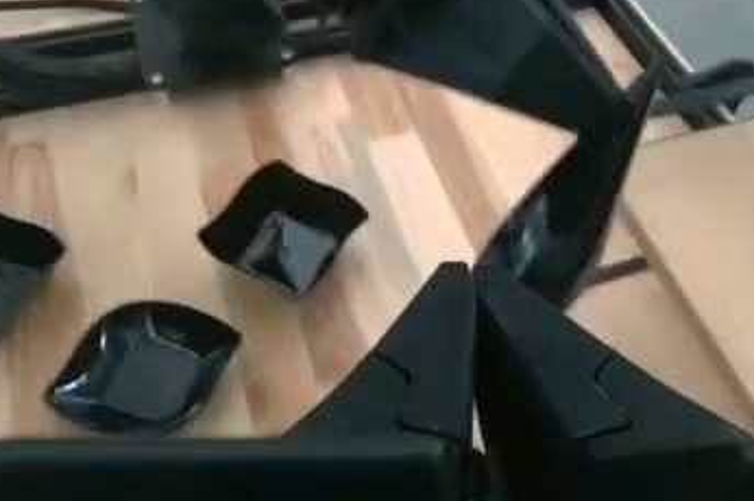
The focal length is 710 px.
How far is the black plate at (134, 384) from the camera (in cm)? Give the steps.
Real size ≈ 8.4 cm
Edges: (83, 337), (204, 402)
Apparent size = √((204 - 83)² + (402 - 337)²) = 137 px
Distance = focal length · real size / apparent size = 710 · 8.4 / 137 = 43.5 cm
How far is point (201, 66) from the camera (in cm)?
62.2
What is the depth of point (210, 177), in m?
0.548
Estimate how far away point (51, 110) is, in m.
0.582
